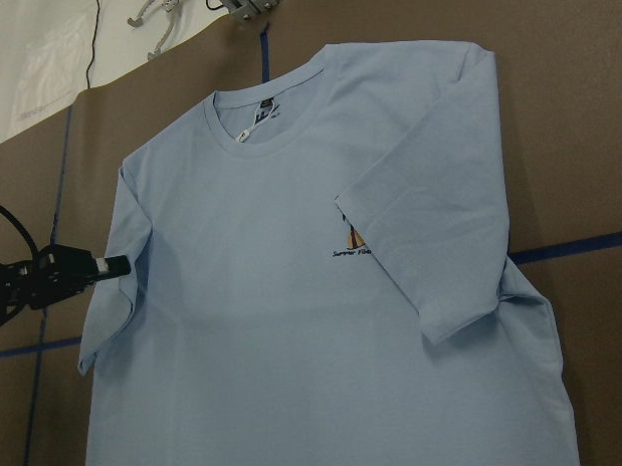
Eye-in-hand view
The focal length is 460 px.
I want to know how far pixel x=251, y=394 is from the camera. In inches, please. Maybe 17.9 inches.
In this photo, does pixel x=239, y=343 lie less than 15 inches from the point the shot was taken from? nope
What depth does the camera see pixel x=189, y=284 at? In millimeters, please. Roughly 535 millimeters.
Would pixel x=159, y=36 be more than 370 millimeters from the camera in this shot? yep
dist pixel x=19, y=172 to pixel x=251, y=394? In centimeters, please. My estimate is 63.0 centimeters.
